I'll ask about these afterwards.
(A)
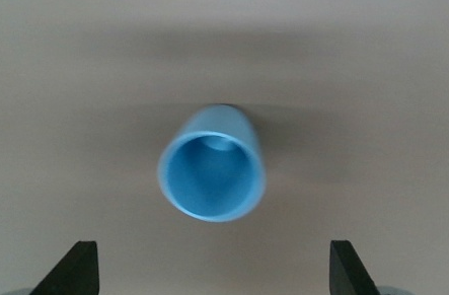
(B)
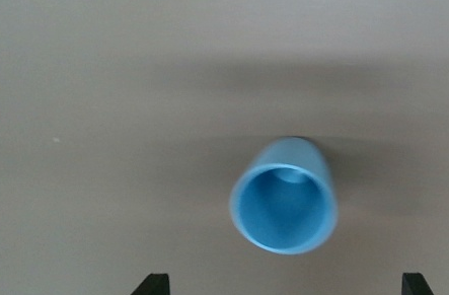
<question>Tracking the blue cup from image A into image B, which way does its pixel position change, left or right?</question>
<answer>right</answer>
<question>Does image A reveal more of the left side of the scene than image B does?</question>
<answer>no</answer>
